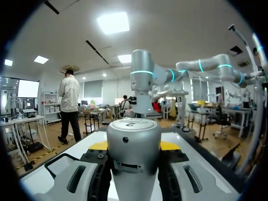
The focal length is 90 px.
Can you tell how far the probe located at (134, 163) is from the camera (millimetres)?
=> 66
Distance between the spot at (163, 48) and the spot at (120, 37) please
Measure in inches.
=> 53.4
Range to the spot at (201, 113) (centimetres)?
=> 162.5
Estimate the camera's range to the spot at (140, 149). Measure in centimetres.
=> 6.6
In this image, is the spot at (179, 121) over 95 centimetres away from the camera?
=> yes
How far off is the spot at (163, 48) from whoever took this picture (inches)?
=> 90.8
